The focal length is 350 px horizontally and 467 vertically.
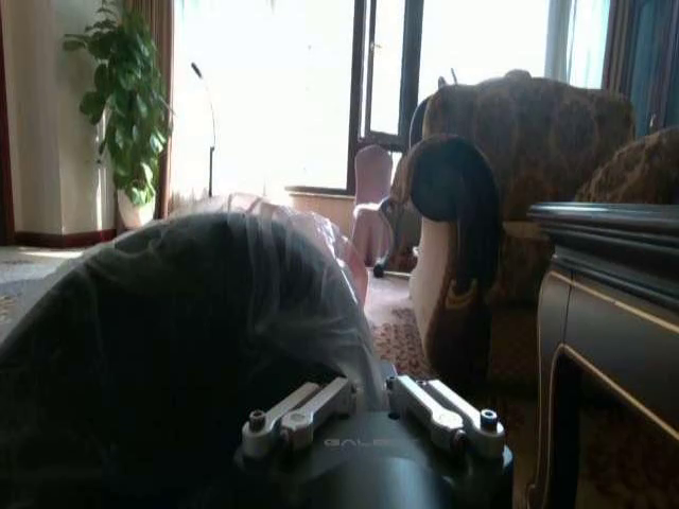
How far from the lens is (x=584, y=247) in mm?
615

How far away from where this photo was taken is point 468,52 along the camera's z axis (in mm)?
3622

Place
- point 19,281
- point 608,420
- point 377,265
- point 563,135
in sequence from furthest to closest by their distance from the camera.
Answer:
1. point 377,265
2. point 19,281
3. point 563,135
4. point 608,420

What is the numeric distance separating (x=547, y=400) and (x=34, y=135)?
398.9cm

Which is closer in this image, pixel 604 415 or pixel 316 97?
pixel 604 415

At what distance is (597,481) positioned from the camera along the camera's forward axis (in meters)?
0.86

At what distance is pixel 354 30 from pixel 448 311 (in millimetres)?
3240

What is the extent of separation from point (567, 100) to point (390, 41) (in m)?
2.43

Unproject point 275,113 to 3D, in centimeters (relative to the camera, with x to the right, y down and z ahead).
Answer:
(-72.8, -122.1, 377.3)

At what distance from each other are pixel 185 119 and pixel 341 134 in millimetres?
1736

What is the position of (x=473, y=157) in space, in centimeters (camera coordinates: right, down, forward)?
(42.3, -25.3, 110.2)

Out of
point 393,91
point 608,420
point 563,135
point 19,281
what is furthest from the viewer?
point 393,91

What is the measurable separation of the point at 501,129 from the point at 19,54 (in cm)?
379.6

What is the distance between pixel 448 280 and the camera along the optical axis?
1.18 meters

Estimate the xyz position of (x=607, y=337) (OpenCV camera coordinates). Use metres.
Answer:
(0.425, 0.090, 0.547)

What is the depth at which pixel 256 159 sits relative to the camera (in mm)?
3753

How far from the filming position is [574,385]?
663 mm

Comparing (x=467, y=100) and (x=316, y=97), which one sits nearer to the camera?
(x=467, y=100)

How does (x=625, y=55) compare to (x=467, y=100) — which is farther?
(x=625, y=55)

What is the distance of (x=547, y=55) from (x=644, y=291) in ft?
11.96

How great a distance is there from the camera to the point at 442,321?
119.1 cm

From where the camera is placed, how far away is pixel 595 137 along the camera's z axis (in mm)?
1561

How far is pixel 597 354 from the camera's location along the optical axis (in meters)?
0.56
